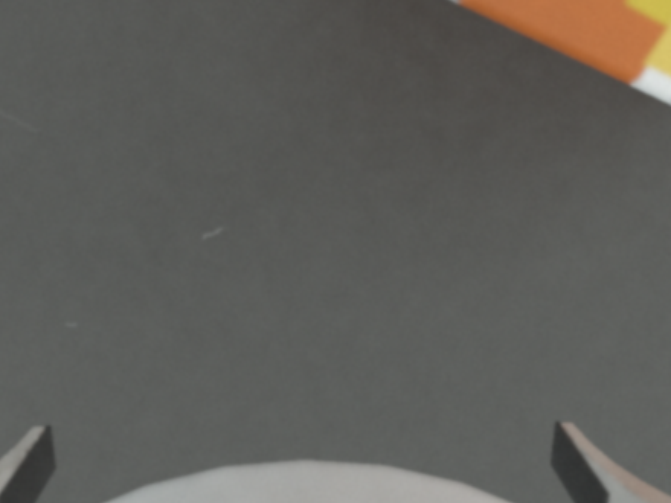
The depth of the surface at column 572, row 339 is 20 cm.
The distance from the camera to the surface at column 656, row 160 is 17 cm.
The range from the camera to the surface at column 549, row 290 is 18 cm.
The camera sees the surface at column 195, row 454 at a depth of 18 cm.
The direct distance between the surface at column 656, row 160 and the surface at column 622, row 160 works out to 1 cm.
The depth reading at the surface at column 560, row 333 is 20 cm.
